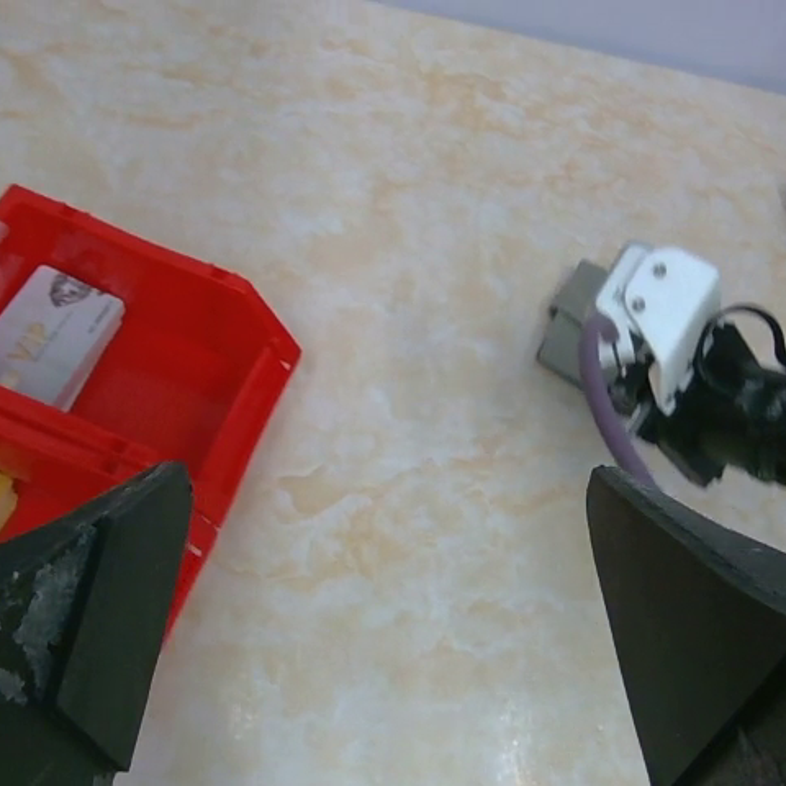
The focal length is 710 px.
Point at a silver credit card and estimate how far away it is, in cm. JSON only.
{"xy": [43, 336], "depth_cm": 40.2}
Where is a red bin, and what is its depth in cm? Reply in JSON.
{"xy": [220, 351], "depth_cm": 44.5}
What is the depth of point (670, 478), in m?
0.492
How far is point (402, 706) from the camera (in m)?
0.391
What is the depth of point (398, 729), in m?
0.386
